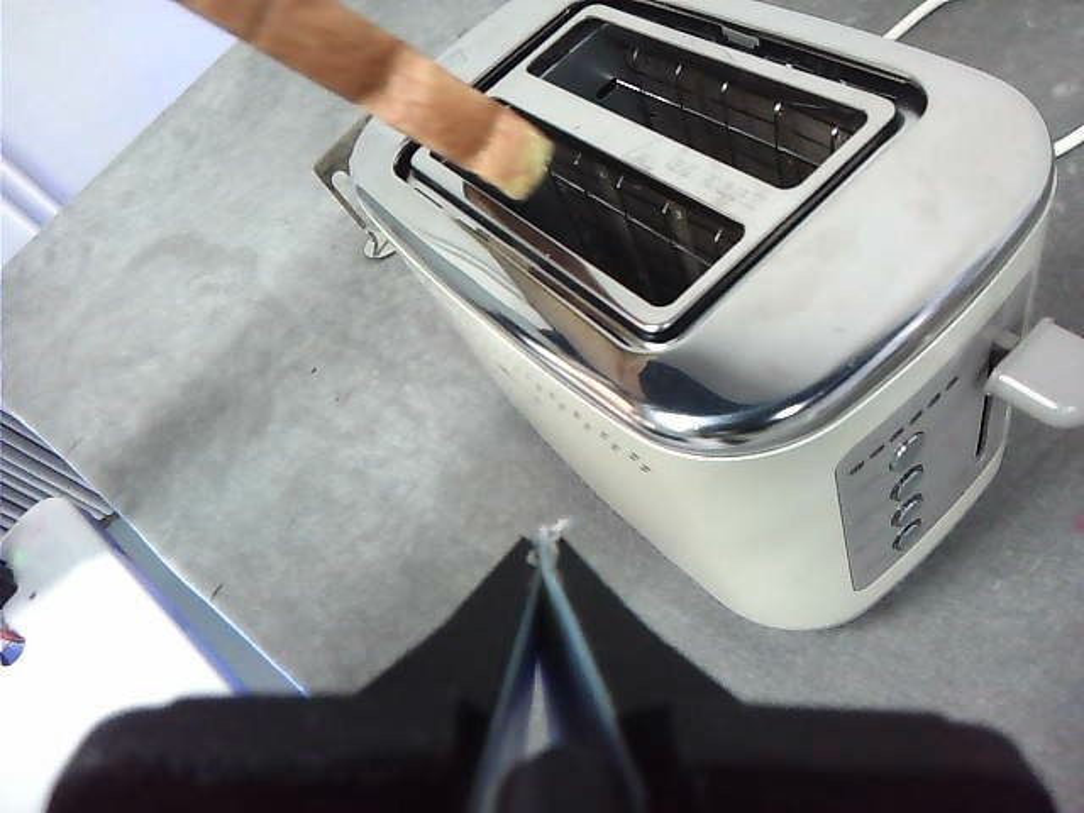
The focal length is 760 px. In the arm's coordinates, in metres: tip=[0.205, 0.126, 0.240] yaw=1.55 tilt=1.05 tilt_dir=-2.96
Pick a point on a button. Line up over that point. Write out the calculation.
Button: pixel (1040, 371)
Spot straight below the gripper: (739, 798)
Gap right in the image ≈ 0.117 m
Gap up in the image ≈ 0.081 m
Image right, in the arm's axes = (cos(yaw), sin(yaw)) = (cos(1.55), sin(1.55)) = (0.021, 1.000)
Image up, in the arm's axes = (-sin(yaw), cos(yaw)) = (-1.000, 0.021)
Move = gap right × image right + gap up × image up = 0.117 × (0.021, 1.000) + 0.081 × (-1.000, 0.021) = (-0.079, 0.119) m
New position = tip + move = (0.205, 0.126) + (-0.079, 0.119) = (0.126, 0.245) m
Length of the move = √((-0.079)² + 0.119²) = 0.143 m
Lined up to begin with (within 0.02 m)? 0.143 ≥ 0.02, so no
